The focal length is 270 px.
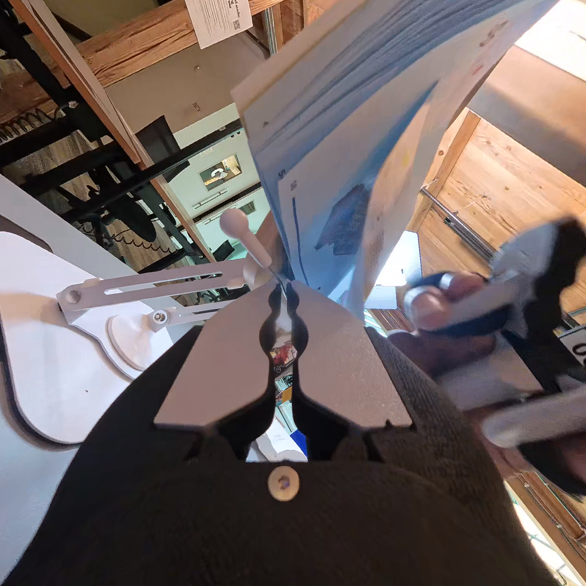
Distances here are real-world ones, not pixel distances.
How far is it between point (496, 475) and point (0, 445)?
187 mm

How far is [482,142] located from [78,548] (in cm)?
343.1

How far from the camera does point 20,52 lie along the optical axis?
93.1 cm

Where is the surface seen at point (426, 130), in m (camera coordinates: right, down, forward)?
(0.057, -0.070, 0.118)

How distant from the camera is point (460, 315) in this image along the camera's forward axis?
0.133m

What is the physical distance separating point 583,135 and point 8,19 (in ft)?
8.245

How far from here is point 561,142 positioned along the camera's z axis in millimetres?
1459

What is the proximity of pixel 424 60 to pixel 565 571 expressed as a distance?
7.608 m

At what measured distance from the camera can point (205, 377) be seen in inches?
2.92

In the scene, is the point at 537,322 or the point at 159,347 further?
the point at 159,347

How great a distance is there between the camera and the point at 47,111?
5.447ft

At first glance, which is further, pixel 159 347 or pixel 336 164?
pixel 159 347

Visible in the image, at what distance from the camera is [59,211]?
178.1 centimetres

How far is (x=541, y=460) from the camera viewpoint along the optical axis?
0.120 metres

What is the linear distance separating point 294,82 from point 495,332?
0.157 metres

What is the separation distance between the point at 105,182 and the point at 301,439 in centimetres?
182.6

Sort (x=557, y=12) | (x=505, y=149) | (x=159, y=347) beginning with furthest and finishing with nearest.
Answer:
(x=505, y=149) > (x=557, y=12) > (x=159, y=347)

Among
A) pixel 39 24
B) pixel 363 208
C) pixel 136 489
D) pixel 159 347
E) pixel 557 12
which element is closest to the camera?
pixel 136 489

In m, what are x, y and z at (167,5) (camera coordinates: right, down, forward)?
(-0.833, -1.890, 1.787)

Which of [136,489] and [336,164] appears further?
[336,164]

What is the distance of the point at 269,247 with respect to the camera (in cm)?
12.1

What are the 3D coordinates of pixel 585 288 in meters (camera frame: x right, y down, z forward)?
(2.600, -0.037, 2.459)

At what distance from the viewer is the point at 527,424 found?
0.371ft
